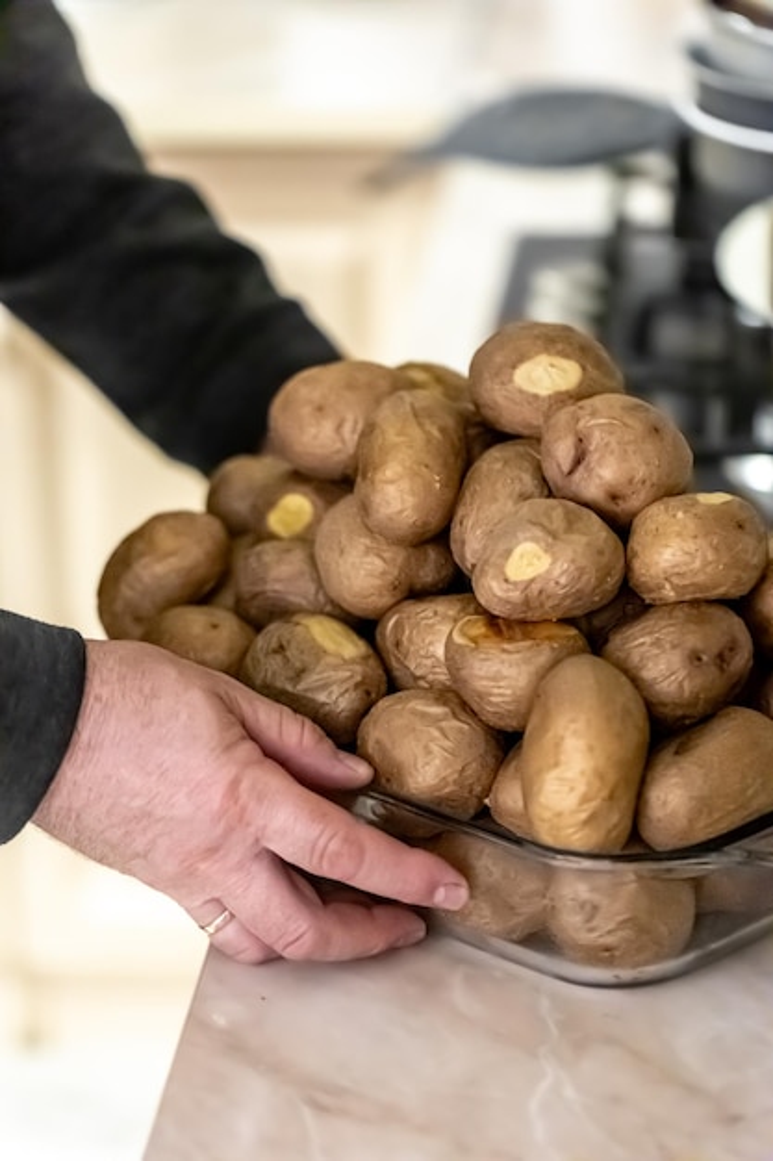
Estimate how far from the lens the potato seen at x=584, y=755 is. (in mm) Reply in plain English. It's 1049 millimetres away.
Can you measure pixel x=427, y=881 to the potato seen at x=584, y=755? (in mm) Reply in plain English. Roughly 103 millimetres.
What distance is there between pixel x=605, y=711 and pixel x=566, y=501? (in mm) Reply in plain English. Somewhere around 112 millimetres.
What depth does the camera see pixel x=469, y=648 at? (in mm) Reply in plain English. It's roughly 1103 millimetres from the lens.
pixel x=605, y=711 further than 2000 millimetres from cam nope
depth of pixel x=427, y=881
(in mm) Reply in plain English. Its depth is about 1103 millimetres.
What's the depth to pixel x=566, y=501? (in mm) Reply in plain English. I'd say 1122 millimetres.
